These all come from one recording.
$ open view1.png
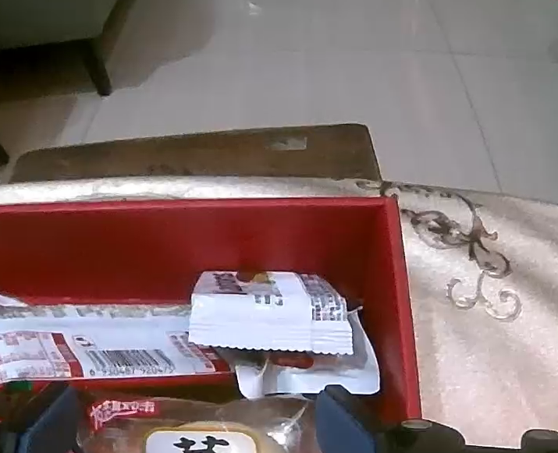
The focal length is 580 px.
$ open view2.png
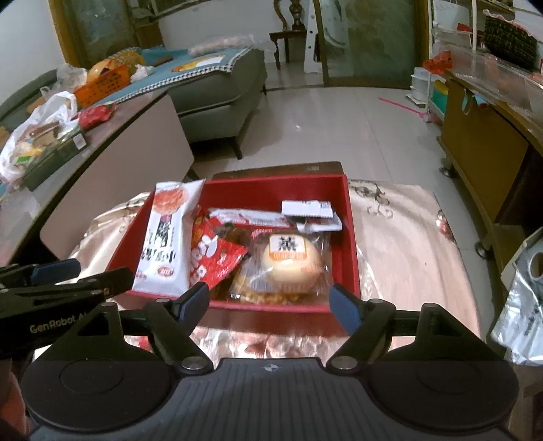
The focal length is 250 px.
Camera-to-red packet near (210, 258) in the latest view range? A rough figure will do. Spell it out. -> Twenty-seven centimetres.
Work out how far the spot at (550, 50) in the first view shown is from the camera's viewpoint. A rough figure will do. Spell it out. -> Ninety-eight centimetres.
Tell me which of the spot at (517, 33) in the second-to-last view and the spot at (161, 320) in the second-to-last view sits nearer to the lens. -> The spot at (161, 320) in the second-to-last view.
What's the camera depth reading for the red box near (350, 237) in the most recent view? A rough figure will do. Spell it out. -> Twenty-four centimetres.
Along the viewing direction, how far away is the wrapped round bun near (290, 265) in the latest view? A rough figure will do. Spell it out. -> Twenty-three centimetres.
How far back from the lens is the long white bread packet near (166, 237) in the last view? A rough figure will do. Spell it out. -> Twenty-five centimetres.
